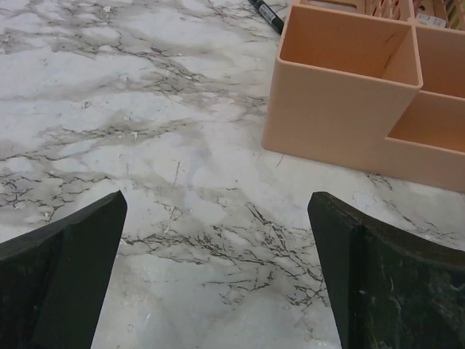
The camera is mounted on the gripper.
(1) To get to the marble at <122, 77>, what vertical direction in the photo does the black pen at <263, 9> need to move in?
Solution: Down.
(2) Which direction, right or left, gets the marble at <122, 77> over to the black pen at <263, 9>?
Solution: Right.
